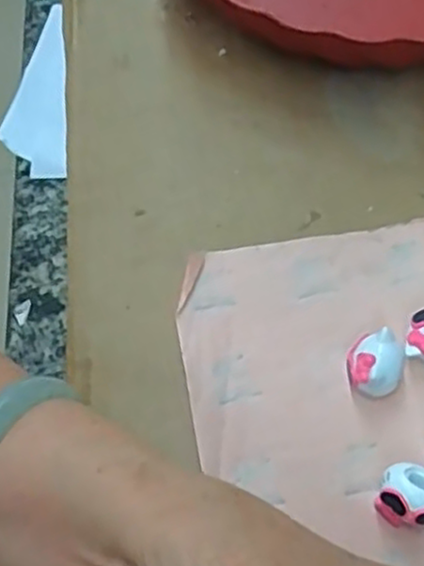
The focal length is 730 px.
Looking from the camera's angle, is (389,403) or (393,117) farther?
(393,117)

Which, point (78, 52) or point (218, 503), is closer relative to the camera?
point (218, 503)

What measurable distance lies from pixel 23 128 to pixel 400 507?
0.256 metres

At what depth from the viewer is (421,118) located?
0.360 m

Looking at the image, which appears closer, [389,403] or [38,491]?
[38,491]

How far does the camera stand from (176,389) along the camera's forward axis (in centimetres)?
30.2

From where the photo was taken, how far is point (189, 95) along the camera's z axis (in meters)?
0.377

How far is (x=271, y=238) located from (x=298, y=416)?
84 millimetres

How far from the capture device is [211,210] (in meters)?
0.344

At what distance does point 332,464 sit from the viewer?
0.289 m

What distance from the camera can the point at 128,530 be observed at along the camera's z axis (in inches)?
8.01

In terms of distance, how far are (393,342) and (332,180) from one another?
0.095 meters

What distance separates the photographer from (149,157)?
36.2cm

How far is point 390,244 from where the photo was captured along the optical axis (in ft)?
1.076

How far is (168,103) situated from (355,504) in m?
0.217

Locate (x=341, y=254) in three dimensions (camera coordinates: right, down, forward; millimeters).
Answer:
(59, -13, 329)

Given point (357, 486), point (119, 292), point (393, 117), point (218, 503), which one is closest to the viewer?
point (218, 503)

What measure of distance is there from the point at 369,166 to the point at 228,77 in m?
0.092

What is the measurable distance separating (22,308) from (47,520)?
0.445 ft

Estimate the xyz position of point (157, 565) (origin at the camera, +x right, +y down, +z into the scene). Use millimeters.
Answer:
(-14, 73, 193)

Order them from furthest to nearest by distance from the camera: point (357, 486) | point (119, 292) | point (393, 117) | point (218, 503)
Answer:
point (393, 117), point (119, 292), point (357, 486), point (218, 503)

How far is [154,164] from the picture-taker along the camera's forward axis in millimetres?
360

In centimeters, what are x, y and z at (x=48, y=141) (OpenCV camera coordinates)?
(-8.2, -7.1, 37.0)
